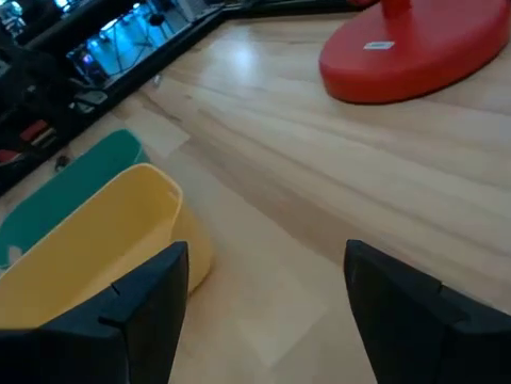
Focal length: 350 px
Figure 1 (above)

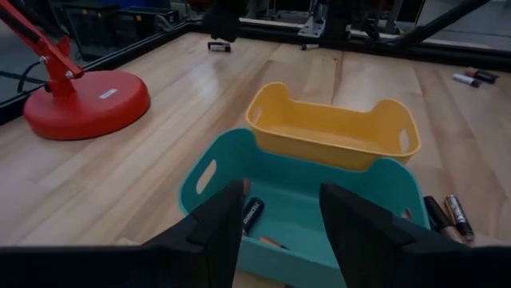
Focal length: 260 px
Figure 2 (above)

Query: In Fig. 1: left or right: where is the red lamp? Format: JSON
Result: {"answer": "right"}
